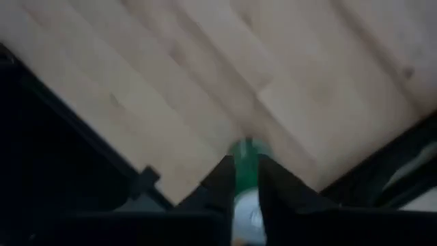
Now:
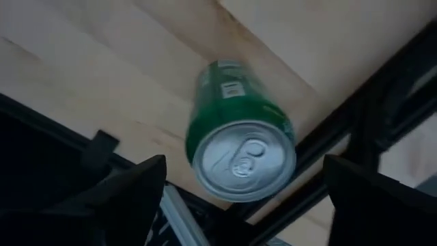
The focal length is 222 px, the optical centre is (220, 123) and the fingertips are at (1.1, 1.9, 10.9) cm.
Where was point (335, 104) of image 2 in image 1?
[333, 177]
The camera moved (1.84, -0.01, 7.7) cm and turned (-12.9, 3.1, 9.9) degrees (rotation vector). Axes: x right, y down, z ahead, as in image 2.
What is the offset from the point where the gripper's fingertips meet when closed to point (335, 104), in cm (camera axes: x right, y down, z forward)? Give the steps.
Match in image 1: (333, 177)
Lens distortion: small, but there's too little parallax to triangulate reliably
Depth ≈ 24.0 cm
Right of the camera ≈ 12.6 cm
Down from the camera ≈ -2.1 cm
Offset = (right, down, depth) − fingertips = (12.6, -2.1, 24.0) − (1.1, 1.9, 10.9) = (11.5, -4.0, 13.1) cm
Between the fingers? no
